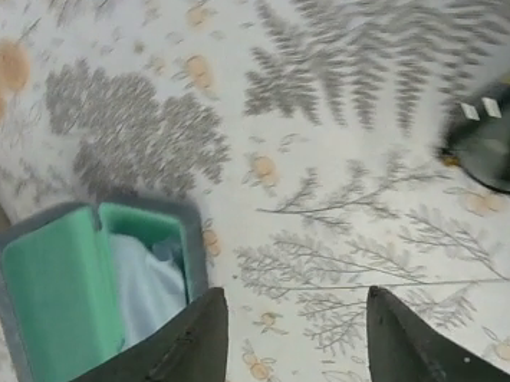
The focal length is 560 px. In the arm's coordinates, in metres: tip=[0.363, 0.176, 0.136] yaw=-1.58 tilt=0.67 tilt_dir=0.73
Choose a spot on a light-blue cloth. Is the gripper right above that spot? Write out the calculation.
Light-blue cloth: at (148, 282)
Going straight down, the gripper lands at: (429, 179)
Error right in the picture ≈ -0.154 m
Error up in the picture ≈ -0.077 m
Picture right, in the arm's axes = (cos(yaw), sin(yaw)) = (cos(-1.58), sin(-1.58)) = (-0.009, -1.000)
Picture up, in the arm's axes = (-sin(yaw), cos(yaw)) = (1.000, -0.009)
Move = error right × picture right + error up × picture up = -0.154 × (-0.009, -1.000) + (-0.077) × (1.000, -0.009) = (-0.076, 0.155) m
Goal = tip + move = (0.363, 0.176) + (-0.076, 0.155) = (0.287, 0.331) m
Distance to move = √((-0.076)² + 0.155²) = 0.173 m
Lined up (within 0.02 m)? 0.173 ≥ 0.02, so no
